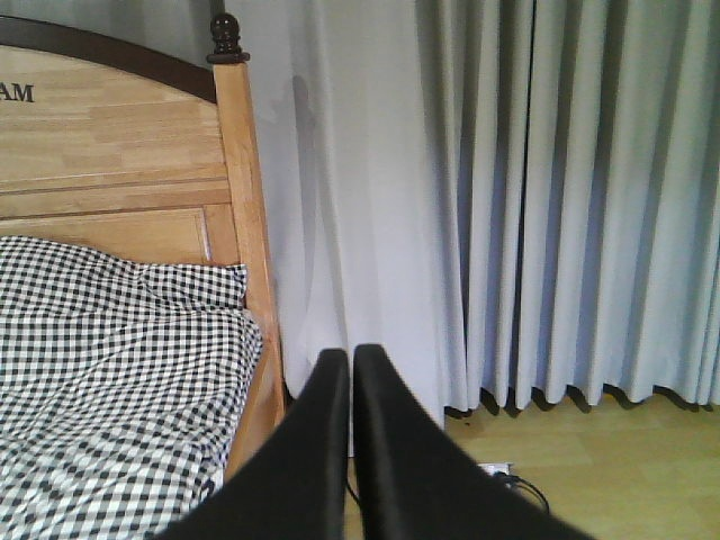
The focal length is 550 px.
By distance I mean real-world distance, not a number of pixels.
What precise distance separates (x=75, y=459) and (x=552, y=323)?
4.122 feet

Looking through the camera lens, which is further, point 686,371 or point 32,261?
point 686,371

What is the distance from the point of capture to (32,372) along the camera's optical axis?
1.017 meters

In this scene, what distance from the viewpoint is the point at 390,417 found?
88mm

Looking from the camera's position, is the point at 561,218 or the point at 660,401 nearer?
the point at 561,218

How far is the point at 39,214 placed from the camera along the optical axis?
1.251m

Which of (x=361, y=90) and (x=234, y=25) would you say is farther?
(x=361, y=90)

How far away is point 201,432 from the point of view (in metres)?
0.826

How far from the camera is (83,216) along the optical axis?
1254 millimetres

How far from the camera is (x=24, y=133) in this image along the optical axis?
3.934 ft

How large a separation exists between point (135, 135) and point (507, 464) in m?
1.200

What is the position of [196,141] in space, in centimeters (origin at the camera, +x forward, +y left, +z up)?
(120.8, 32.9, 22.8)

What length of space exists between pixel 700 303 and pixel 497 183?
64.8 centimetres

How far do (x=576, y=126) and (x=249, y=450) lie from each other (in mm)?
1071

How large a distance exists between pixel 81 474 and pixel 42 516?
0.068m

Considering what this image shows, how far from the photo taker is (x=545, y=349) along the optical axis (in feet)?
5.356

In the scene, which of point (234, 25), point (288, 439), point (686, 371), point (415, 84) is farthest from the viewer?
point (686, 371)

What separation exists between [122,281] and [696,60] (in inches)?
56.90

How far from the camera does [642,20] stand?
1.342m

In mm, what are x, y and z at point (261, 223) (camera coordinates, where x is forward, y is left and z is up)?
(1264, 198, 54)

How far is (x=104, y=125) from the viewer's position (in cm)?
119.6

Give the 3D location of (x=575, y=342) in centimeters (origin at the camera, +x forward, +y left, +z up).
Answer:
(163.1, -65.4, -27.7)

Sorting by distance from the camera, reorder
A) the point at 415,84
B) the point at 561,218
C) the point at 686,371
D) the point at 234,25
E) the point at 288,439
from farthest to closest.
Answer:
1. the point at 686,371
2. the point at 561,218
3. the point at 415,84
4. the point at 234,25
5. the point at 288,439
